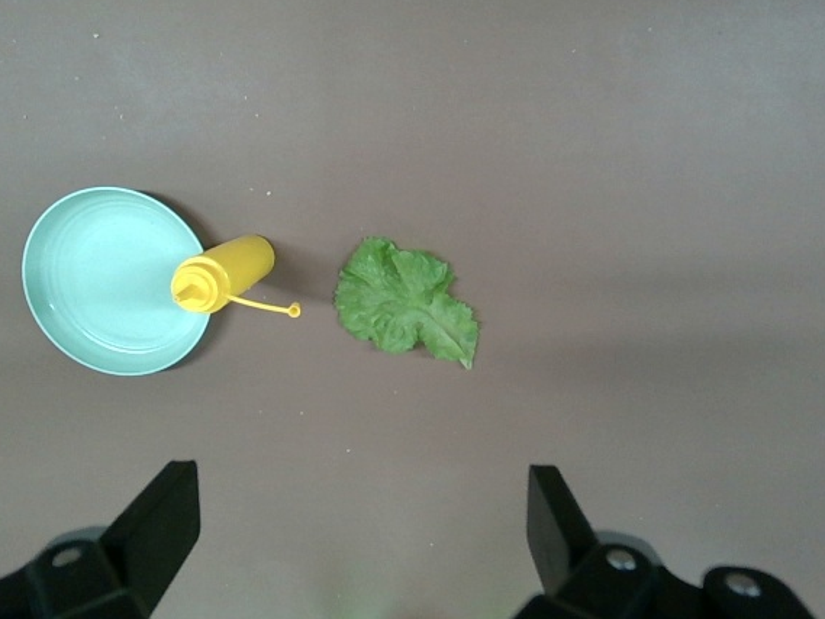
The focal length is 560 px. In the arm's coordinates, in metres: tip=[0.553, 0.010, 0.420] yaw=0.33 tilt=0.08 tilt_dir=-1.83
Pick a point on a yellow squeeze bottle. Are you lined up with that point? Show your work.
Yellow squeeze bottle: pixel (209, 281)
Going straight down, the gripper lands at: (408, 260)
Gap right in the image ~ -0.150 m
Gap up in the image ~ 0.005 m, after correcting for the viewing angle (in raw pixels, the point is below the landing spot)
Image right, in the arm's axes = (cos(yaw), sin(yaw)) = (cos(0.33), sin(0.33)) = (0.946, 0.324)
Image up, in the arm's axes = (-sin(yaw), cos(yaw)) = (-0.324, 0.946)
Move = gap right * image right + gap up * image up = -0.150 * (0.946, 0.324) + 0.005 * (-0.324, 0.946) = (-0.144, -0.044) m
Goal = tip + move = (0.553, 0.010) + (-0.144, -0.044) = (0.409, -0.034) m
Length of the move = sqrt((-0.144)**2 + (-0.044)**2) = 0.151 m
Lined up (within 0.02 m)? 0.151 >= 0.02, so no
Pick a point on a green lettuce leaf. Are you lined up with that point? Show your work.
Green lettuce leaf: pixel (393, 300)
Going straight down, the gripper lands at: (408, 260)
Gap right in the image ~ -0.016 m
Gap up in the image ~ -0.043 m
Image right, in the arm's axes = (cos(yaw), sin(yaw)) = (cos(0.33), sin(0.33)) = (0.946, 0.324)
Image up, in the arm's axes = (-sin(yaw), cos(yaw)) = (-0.324, 0.946)
Move = gap right * image right + gap up * image up = -0.016 * (0.946, 0.324) + (-0.043) * (-0.324, 0.946) = (-0.001, -0.046) m
Goal = tip + move = (0.553, 0.010) + (-0.001, -0.046) = (0.552, -0.036) m
Length of the move = sqrt((-0.001)**2 + (-0.046)**2) = 0.046 m
Lined up (within 0.02 m)? 0.046 >= 0.02, so no
